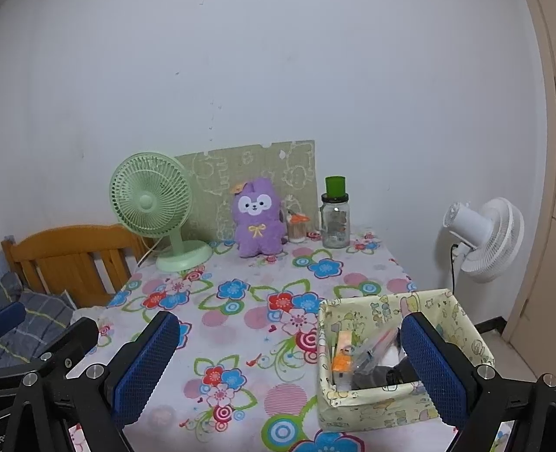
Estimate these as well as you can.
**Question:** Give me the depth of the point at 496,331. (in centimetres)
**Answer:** 106.5 cm

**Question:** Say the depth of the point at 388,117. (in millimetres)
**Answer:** 721 mm

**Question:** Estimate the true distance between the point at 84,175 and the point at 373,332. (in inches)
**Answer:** 38.7 in

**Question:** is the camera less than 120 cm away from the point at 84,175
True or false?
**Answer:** true

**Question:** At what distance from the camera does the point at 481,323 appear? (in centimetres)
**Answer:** 104.3 cm

